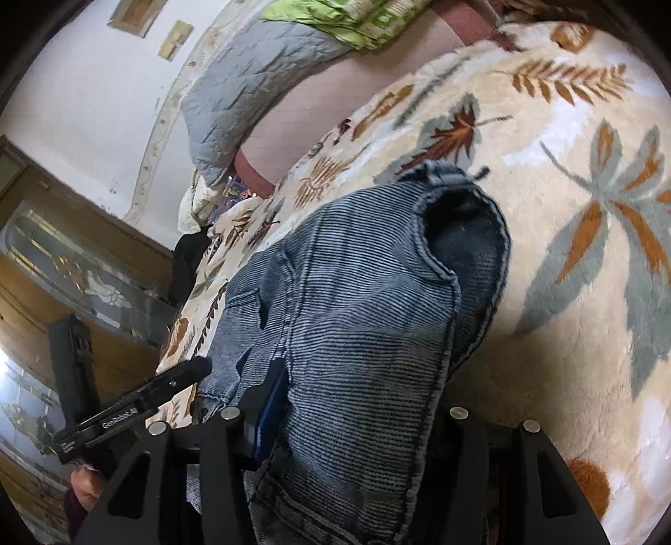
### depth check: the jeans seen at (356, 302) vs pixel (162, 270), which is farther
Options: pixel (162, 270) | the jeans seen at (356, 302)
pixel (162, 270)

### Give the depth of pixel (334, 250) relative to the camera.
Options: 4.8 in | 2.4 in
4.8 in

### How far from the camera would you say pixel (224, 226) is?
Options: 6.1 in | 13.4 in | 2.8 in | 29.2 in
29.2 in

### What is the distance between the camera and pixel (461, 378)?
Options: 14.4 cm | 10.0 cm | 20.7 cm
10.0 cm

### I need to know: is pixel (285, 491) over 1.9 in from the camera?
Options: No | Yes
Yes

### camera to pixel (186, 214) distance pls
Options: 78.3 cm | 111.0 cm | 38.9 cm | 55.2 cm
78.3 cm

